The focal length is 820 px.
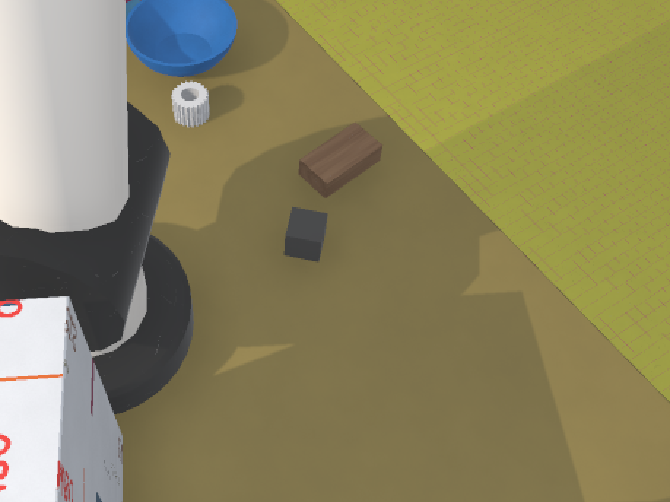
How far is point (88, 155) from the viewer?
1.169 feet

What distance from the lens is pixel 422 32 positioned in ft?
6.75

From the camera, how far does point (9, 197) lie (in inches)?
14.41

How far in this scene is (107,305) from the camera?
16.11 inches

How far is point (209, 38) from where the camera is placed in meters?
0.72

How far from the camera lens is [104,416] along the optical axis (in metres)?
0.45

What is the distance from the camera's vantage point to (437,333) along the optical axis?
23.09 inches

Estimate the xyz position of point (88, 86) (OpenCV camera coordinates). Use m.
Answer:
(-0.100, -0.067, 0.323)

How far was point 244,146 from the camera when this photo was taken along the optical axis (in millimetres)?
664

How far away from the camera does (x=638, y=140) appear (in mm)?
1916
